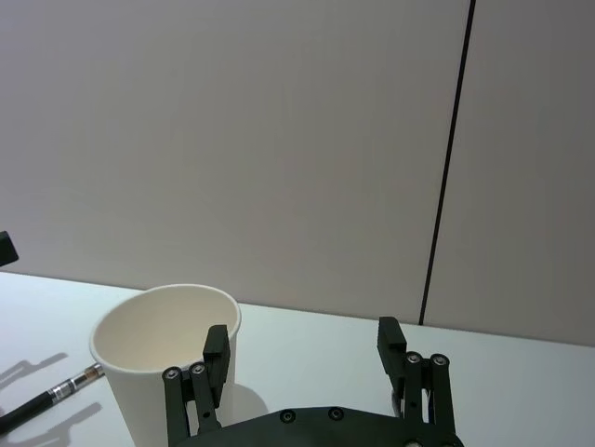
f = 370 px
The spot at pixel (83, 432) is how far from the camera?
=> 297 mm
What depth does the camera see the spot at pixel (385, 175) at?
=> 357 mm
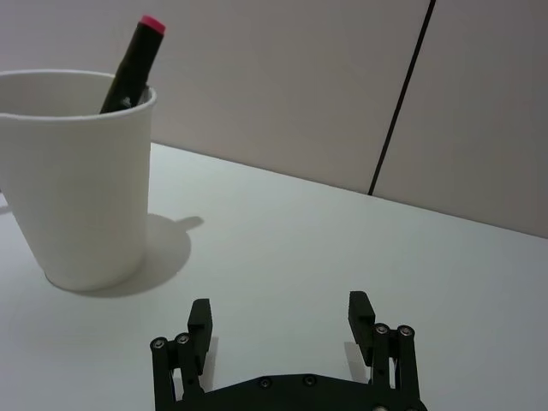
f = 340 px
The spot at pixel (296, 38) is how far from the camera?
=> 314 mm
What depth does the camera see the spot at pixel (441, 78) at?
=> 300 mm
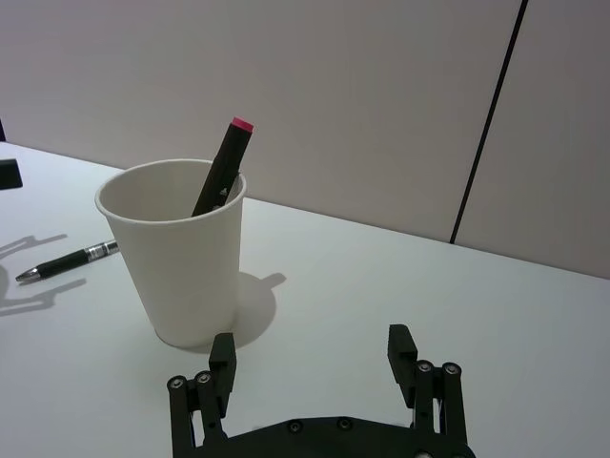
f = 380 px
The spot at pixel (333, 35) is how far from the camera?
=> 342 mm
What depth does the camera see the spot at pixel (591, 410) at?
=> 261 mm
